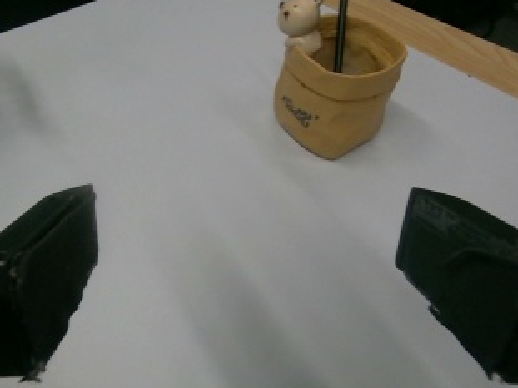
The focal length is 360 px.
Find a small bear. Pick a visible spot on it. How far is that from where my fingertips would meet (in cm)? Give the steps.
Where the fingertips would meet: at (239, 209), depth ~ 11.2 cm
Small bear: at (298, 15), depth ~ 23.1 cm
Forward = object depth - fingertip depth = 23.1 - 11.2 = 11.9 cm
Right of the fingertips ~ 4.7 cm
Down from the fingertips ~ -11.7 cm
Total distance = sqrt(forward**2 + right**2 + down**2) = sqrt(11.9**2 + 4.7**2 + (-11.7)**2) = 17.3 cm
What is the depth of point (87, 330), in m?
0.216
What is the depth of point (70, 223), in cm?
7.2
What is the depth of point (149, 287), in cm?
22.9
